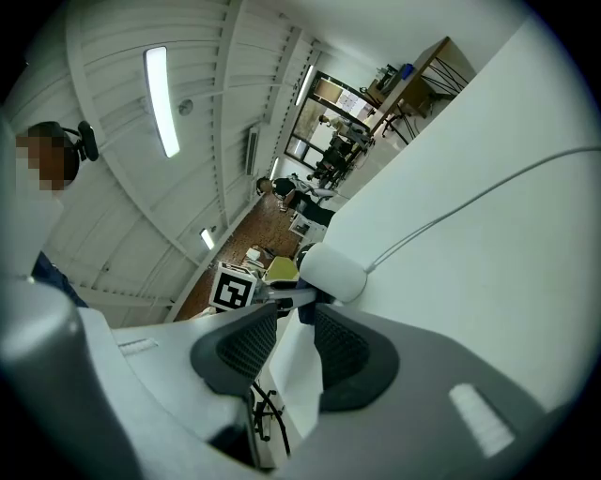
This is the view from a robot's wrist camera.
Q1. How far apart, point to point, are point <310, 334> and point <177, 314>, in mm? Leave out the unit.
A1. 5200

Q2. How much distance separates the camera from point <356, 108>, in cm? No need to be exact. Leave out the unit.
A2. 329

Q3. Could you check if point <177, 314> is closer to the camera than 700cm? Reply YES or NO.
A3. YES

